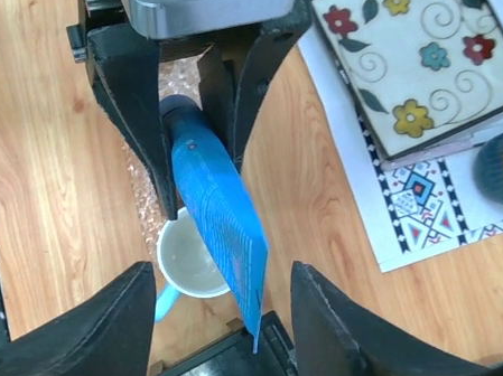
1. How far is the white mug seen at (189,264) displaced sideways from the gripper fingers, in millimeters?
The lateral shift required before the jaws line up with the white mug seen at (189,264) is 26 mm left.
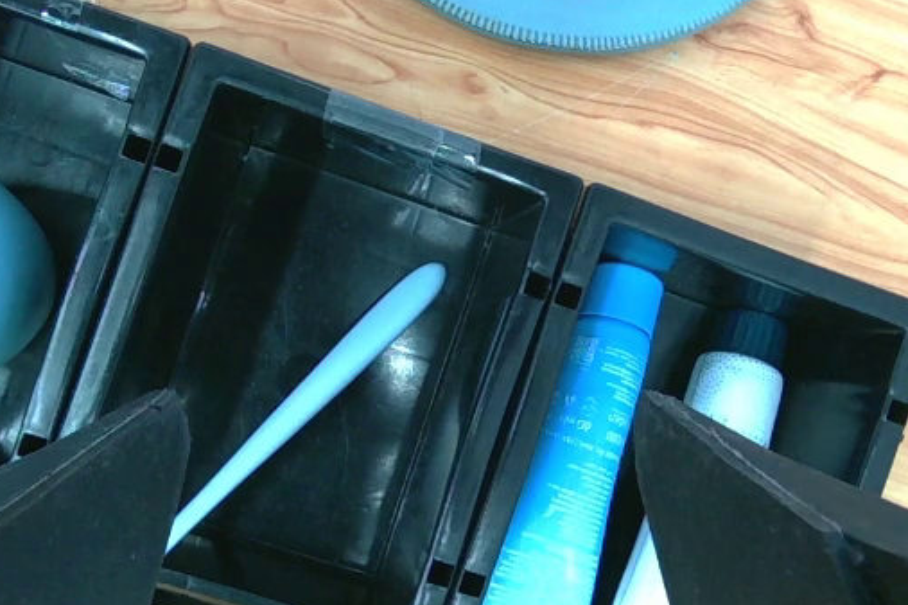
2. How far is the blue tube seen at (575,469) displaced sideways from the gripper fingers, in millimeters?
The lateral shift required before the jaws line up with the blue tube seen at (575,469) is 62 mm right.
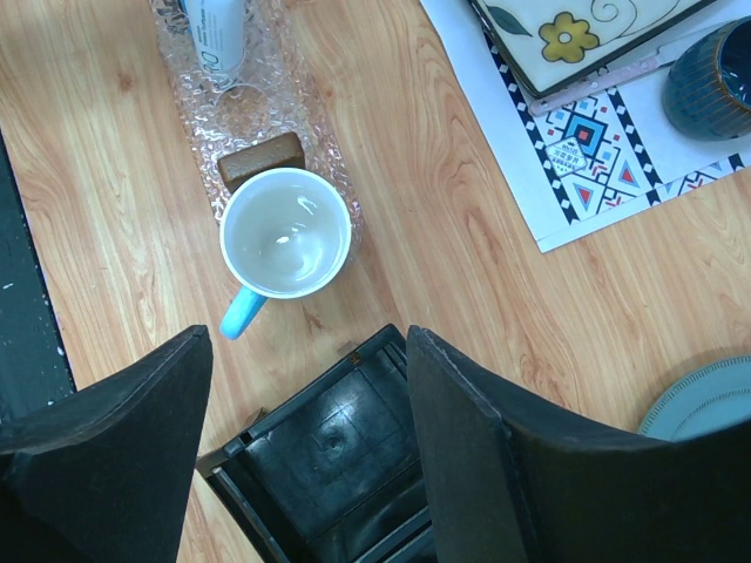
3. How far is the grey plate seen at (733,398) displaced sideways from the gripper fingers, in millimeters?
The lateral shift required before the jaws line up with the grey plate seen at (733,398) is 344 mm right.
